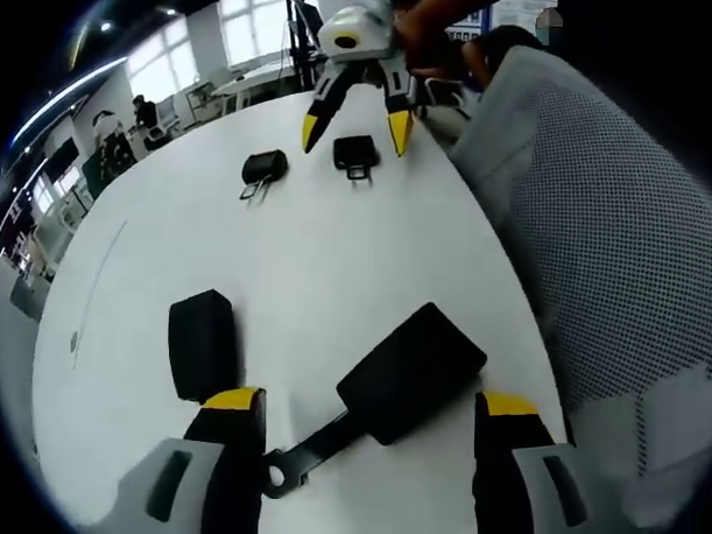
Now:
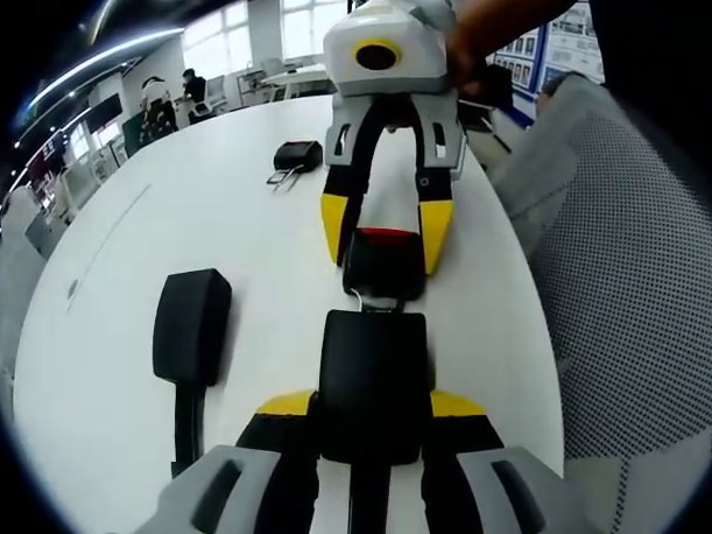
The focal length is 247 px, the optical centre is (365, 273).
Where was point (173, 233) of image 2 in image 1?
[161, 264]
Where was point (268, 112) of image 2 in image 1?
[226, 125]
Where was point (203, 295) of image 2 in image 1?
[208, 314]
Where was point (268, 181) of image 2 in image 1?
[241, 196]
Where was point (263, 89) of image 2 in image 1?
[214, 100]
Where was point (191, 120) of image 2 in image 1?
[148, 147]
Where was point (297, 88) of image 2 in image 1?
[248, 93]
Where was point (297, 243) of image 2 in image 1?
[281, 249]
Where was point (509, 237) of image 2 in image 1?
[475, 207]
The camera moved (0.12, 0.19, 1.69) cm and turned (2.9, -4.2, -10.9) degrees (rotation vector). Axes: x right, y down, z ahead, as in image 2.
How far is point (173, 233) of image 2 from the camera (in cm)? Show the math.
Match in image 1: (161, 264)
Lens distortion: too large to triangulate
Estimated depth ≈ 19.8 cm
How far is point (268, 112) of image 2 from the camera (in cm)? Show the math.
Match in image 1: (226, 125)
Lens distortion: too large to triangulate
Estimated depth ≈ 44.7 cm
